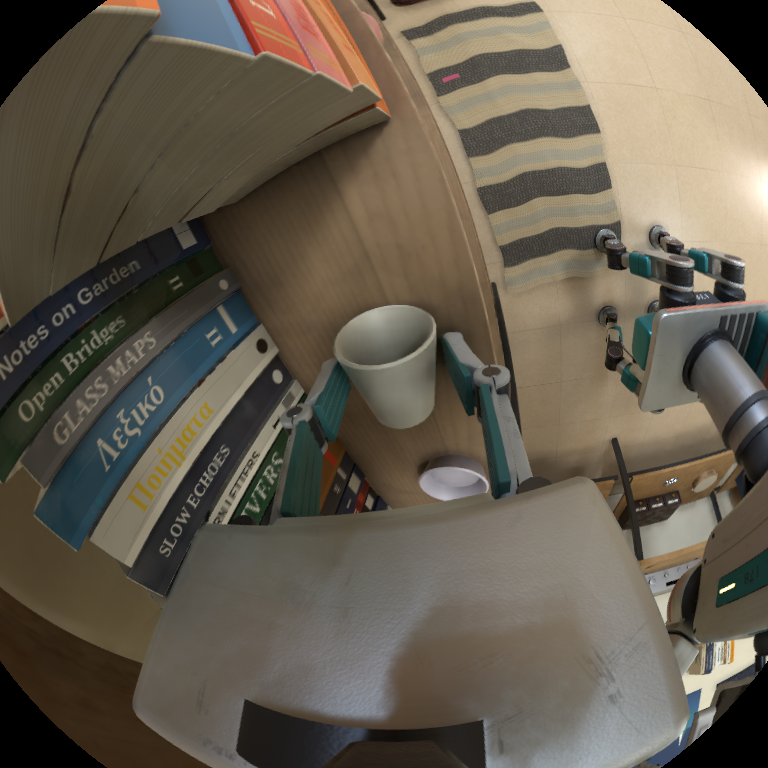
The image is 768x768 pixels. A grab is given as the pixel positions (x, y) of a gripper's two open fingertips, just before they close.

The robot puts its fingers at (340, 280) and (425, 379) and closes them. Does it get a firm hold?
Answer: No

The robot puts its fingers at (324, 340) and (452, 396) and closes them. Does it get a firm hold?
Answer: Yes

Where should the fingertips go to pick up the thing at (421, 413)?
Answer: [[337, 372], [460, 366]]

